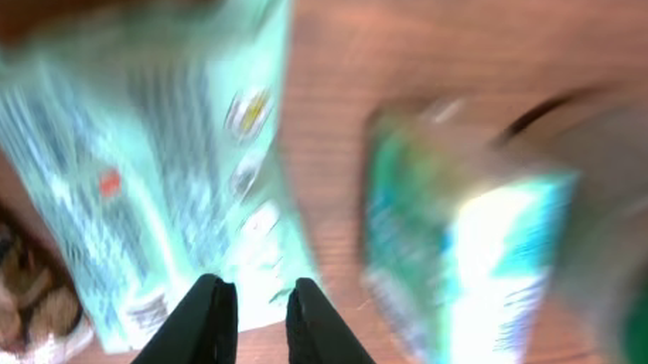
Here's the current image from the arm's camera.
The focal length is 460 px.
Question: Suppose the picture is mirrored left-to-right. Is the green pack at (467, 200) then to the left or right of the pale green packet at (128, 104)?
Answer: left

Question: Scanning the photo from top to bottom, which of the pale green packet at (128, 104) or the green pack at (467, 200) would you reach first?
Answer: the pale green packet

Question: Would the test x > width / 2 evaluate to true for the green pack at (467, 200)?
Answer: yes

Question: If only the right half of the picture were kept, would the pale green packet at (128, 104) be cropped out?
Answer: yes

